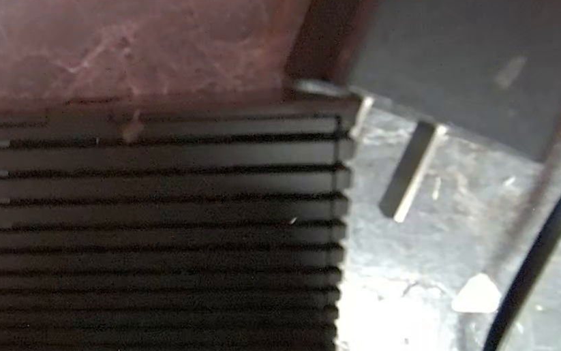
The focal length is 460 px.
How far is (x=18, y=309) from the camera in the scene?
63mm

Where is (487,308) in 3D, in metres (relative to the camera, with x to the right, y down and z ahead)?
(0.040, 0.026, 0.115)

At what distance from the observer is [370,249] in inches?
4.16

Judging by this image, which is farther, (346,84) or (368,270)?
(368,270)

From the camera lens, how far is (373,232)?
4.13 inches

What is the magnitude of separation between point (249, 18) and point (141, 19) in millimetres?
20

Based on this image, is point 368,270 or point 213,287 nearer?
point 213,287

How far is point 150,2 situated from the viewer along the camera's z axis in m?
0.083

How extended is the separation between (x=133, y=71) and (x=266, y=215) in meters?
0.039

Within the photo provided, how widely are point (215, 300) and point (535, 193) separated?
7.2 cm

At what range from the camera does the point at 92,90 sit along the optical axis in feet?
0.276

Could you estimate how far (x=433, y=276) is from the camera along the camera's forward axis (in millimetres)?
110

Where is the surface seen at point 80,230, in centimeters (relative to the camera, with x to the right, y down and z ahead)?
(-2.9, 0.8, 6.2)

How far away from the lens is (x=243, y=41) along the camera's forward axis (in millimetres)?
89

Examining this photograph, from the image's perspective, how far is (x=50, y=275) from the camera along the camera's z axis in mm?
63

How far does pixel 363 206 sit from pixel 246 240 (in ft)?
0.133

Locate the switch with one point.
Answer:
[125,258]
